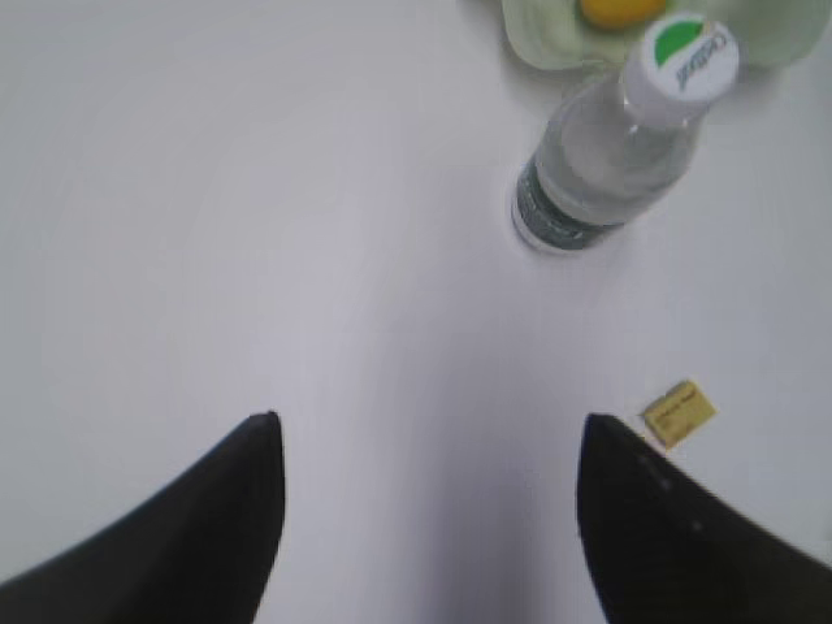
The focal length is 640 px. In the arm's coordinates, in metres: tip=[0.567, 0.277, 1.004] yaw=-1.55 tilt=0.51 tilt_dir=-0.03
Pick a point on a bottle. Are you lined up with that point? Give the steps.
Bottle: at (619, 142)
Where the gripper would land: (407, 407)
Error right in the picture ≈ 0.077 m
Error up in the picture ≈ 0.105 m
Picture right, in the arm's axes = (cos(yaw), sin(yaw)) = (cos(-1.55), sin(-1.55)) = (0.021, -1.000)
Picture up, in the arm's axes = (-sin(yaw), cos(yaw)) = (1.000, 0.021)
Move = error right · picture right + error up · picture up = 0.077 · (0.021, -1.000) + 0.105 · (1.000, 0.021) = (0.107, -0.075) m
New position = tip + move = (0.567, 0.277) + (0.107, -0.075) = (0.674, 0.202) m
Distance to move = √(0.107² + (-0.075)²) = 0.131 m
Lined up (within 0.02 m)? 0.131 ≥ 0.02, so no
